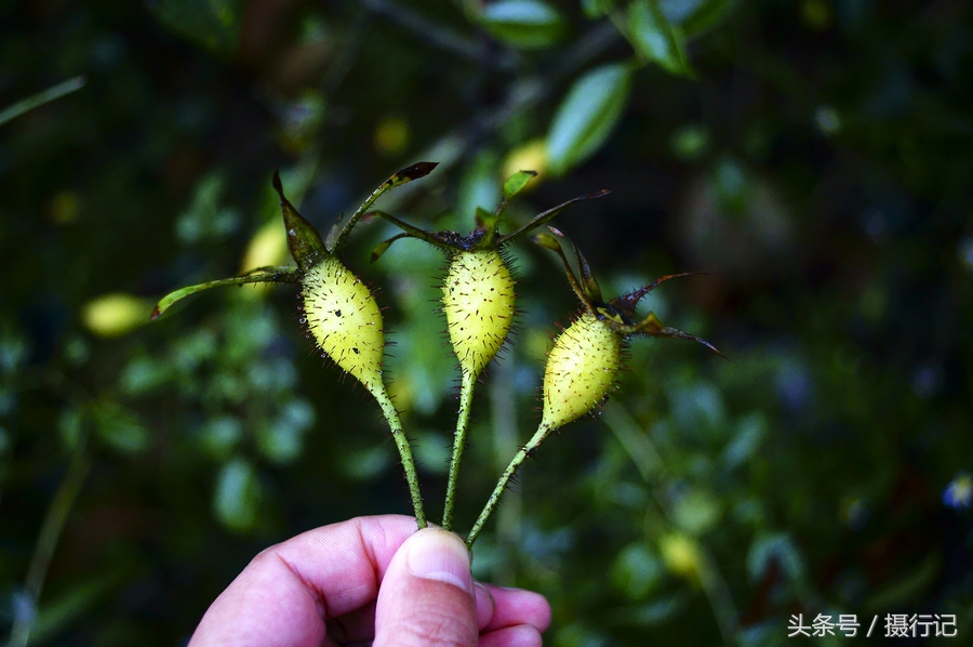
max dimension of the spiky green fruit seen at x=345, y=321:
1 inch.
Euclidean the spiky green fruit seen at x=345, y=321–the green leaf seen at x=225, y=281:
1 inch.
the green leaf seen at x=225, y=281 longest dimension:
1 inch.
